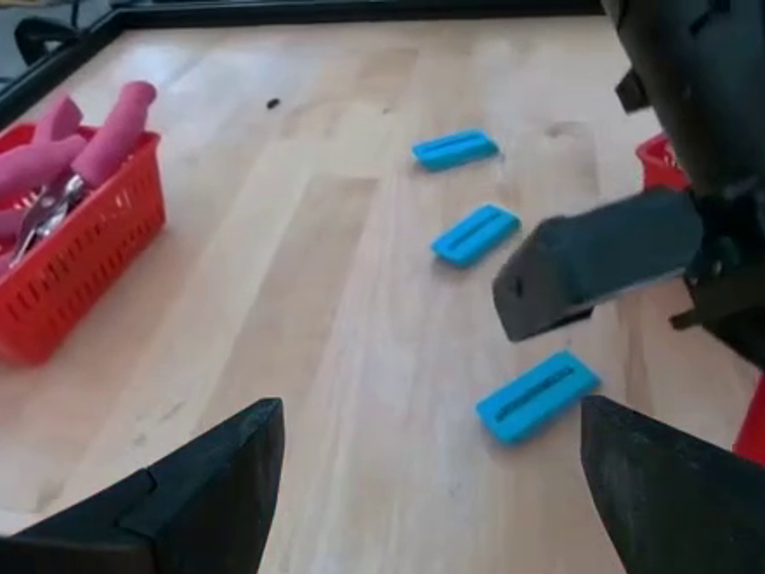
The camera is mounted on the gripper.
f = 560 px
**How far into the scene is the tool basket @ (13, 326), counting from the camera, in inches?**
Roughly 10.4 inches.

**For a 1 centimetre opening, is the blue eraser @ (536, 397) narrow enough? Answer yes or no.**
no

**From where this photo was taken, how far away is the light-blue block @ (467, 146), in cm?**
Close to 37.0 centimetres.

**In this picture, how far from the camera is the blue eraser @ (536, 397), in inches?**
9.1 inches.

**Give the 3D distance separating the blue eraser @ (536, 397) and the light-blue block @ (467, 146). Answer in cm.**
20.1 centimetres

